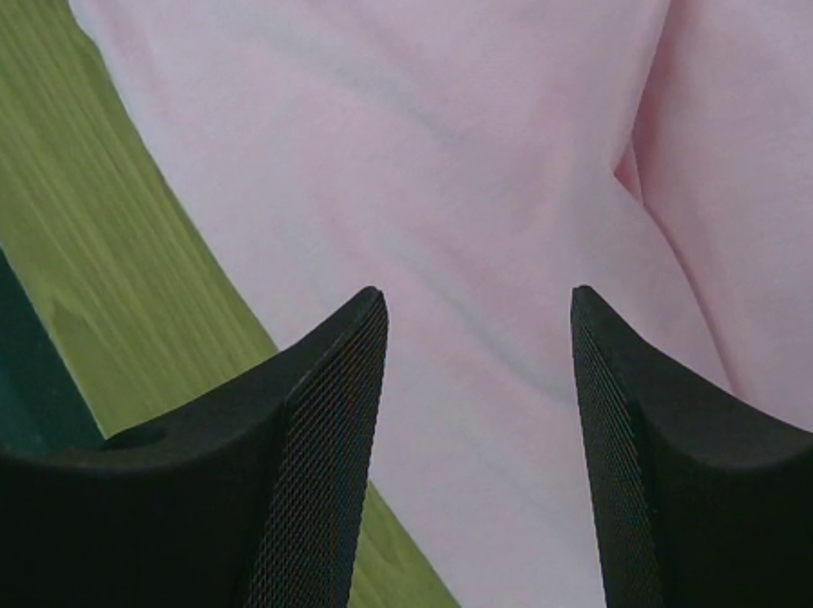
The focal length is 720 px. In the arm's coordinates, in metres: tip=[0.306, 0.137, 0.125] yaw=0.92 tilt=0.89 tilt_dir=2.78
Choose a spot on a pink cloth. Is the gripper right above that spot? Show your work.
Pink cloth: pixel (708, 47)
Where the gripper would land: (588, 255)
Error right in the picture ~ 0.041 m
Error up in the picture ~ 0.068 m
Picture right, in the arm's axes = (cos(yaw), sin(yaw)) = (cos(0.92), sin(0.92)) = (0.606, 0.796)
Picture up, in the arm's axes = (-sin(yaw), cos(yaw)) = (-0.796, 0.606)
Move = error right * picture right + error up * picture up = 0.041 * (0.606, 0.796) + 0.068 * (-0.796, 0.606) = (-0.029, 0.074) m
New position = tip + move = (0.306, 0.137) + (-0.029, 0.074) = (0.277, 0.211) m
Length of the move = sqrt((-0.029)**2 + 0.074**2) = 0.079 m
Lined up (within 0.02 m)? 0.079 >= 0.02, so no
